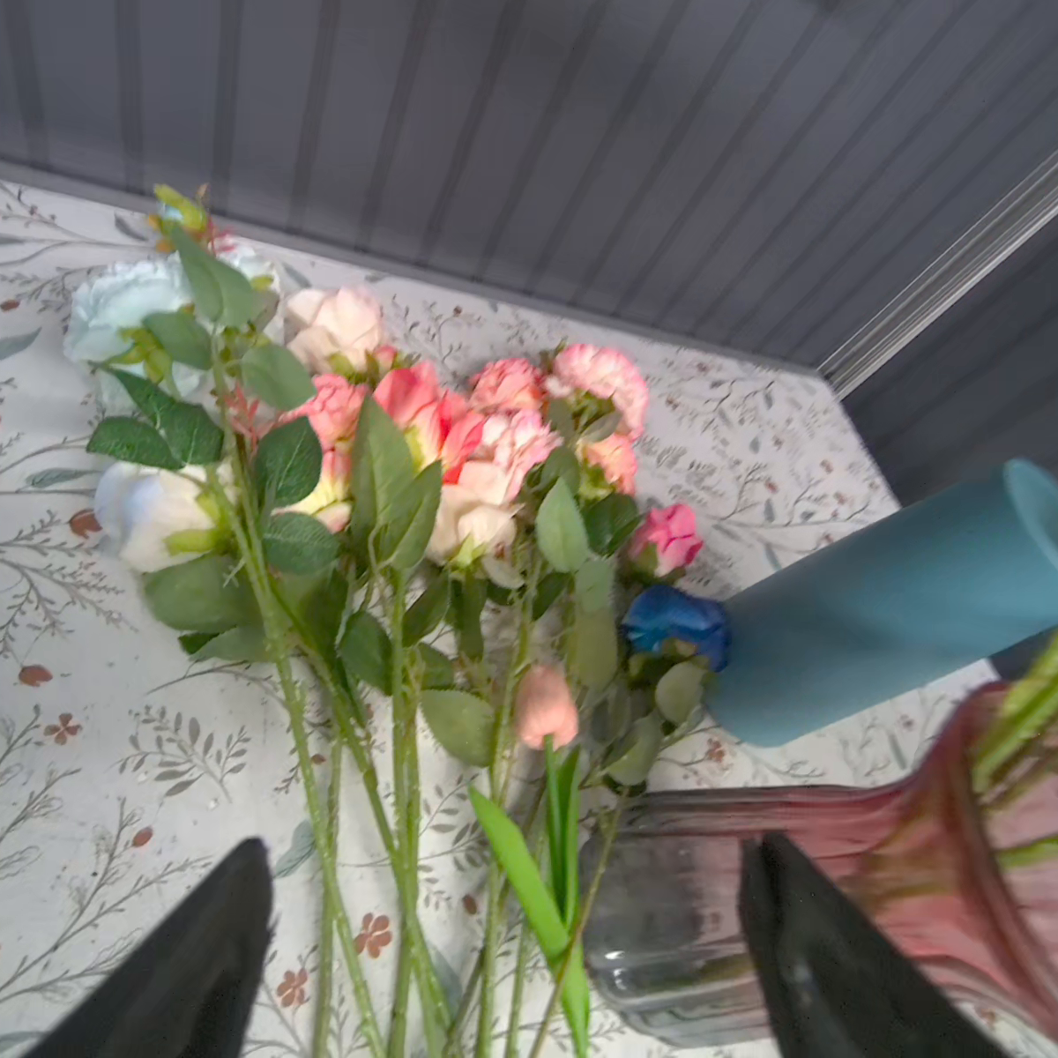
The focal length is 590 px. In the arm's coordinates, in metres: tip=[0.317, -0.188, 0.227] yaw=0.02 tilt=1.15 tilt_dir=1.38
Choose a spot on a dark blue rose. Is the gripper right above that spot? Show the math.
Dark blue rose: at (675, 629)
Spot straight below the gripper: (296, 945)
Gap right in the image: about 0.182 m
Gap up in the image: about 0.150 m
Image right, in the arm's axes = (cos(yaw), sin(yaw)) = (cos(0.02), sin(0.02)) = (1.000, 0.020)
Image up, in the arm's axes = (-sin(yaw), cos(yaw)) = (-0.020, 1.000)
Move = gap right * image right + gap up * image up = 0.182 * (1.000, 0.020) + 0.150 * (-0.020, 1.000) = (0.179, 0.154) m
Goal = tip + move = (0.317, -0.188) + (0.179, 0.154) = (0.496, -0.034) m
Distance to move = sqrt(0.179^2 + 0.154^2) = 0.236 m
Lined up (within 0.02 m)? 0.236 >= 0.02, so no
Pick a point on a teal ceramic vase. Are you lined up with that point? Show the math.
Teal ceramic vase: at (898, 594)
Spot straight below the gripper: (296, 945)
Gap right in the image: about 0.243 m
Gap up in the image: about 0.135 m
Image right, in the arm's axes = (cos(yaw), sin(yaw)) = (cos(0.02), sin(0.02)) = (1.000, 0.020)
Image up, in the arm's axes = (-sin(yaw), cos(yaw)) = (-0.020, 1.000)
Move = gap right * image right + gap up * image up = 0.243 * (1.000, 0.020) + 0.135 * (-0.020, 1.000) = (0.240, 0.140) m
Goal = tip + move = (0.317, -0.188) + (0.240, 0.140) = (0.557, -0.048) m
Distance to move = sqrt(0.240^2 + 0.140^2) = 0.278 m
Lined up (within 0.02 m)? 0.278 >= 0.02, so no
